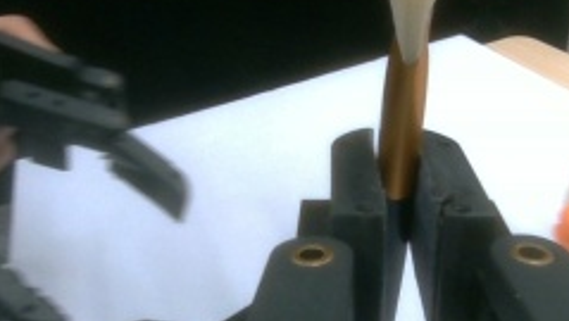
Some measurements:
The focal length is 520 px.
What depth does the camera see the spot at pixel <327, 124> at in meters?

Maybe 0.479 metres.

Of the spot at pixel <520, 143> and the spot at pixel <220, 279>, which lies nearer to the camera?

Closer: the spot at pixel <220, 279>

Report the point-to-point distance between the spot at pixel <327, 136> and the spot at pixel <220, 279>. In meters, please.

Just about 0.173 metres.

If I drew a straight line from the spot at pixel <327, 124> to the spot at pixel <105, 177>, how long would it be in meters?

That's roughly 0.197 metres.

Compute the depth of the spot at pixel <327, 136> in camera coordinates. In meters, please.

Maybe 0.465 metres.

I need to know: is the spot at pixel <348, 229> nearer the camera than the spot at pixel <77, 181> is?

yes

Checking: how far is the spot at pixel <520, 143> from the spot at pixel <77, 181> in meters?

About 0.376 metres apart.

